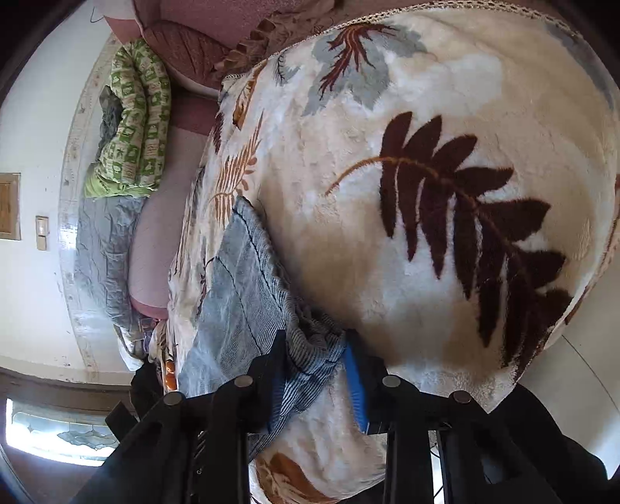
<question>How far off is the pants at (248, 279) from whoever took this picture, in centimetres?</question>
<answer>approximately 17.2 cm</answer>
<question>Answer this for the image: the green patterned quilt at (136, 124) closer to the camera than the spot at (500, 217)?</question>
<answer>no</answer>
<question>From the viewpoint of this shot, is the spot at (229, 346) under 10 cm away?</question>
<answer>no</answer>
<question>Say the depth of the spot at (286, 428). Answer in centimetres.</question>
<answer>approximately 15.0 cm</answer>
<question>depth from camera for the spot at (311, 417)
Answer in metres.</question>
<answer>approximately 0.132 m</answer>
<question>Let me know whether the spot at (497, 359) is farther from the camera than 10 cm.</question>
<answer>no</answer>
